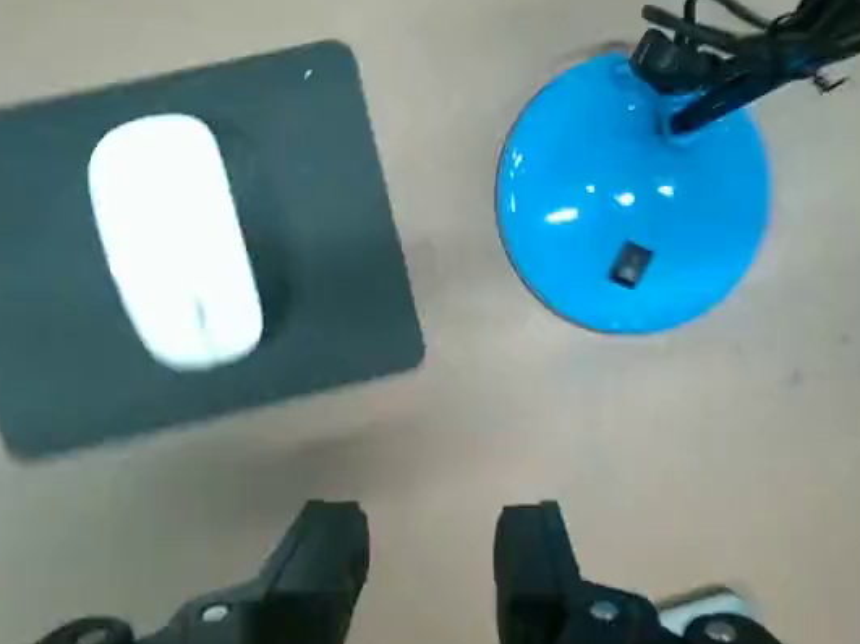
Q: For the longest reach from an image edge to the blue desk lamp at (634, 178), should the arm enter from the right or left edge? Answer in JSON.
A: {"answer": "left"}
Q: Which way would a fan aimed from the white mouse at (159, 182) at the blue desk lamp at (634, 178) push the air, left or right as seen by the camera? Answer in JSON.
A: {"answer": "right"}
Q: Is less or more of the white mouse at (159, 182) found on the photo's left half than on its right half? Answer in JSON.
A: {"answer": "more"}
